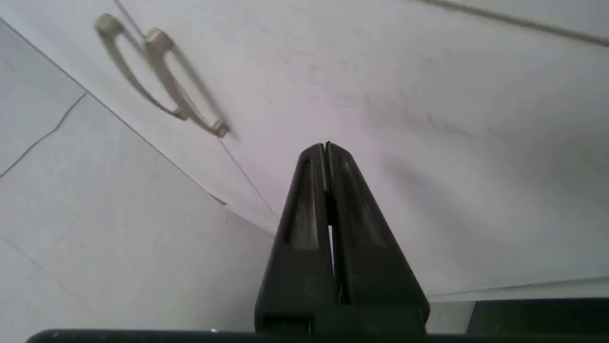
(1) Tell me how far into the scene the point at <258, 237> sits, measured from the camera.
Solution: 0.866 m
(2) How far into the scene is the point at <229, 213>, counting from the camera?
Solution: 0.907 m
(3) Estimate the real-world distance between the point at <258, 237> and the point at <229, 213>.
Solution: 0.115 m
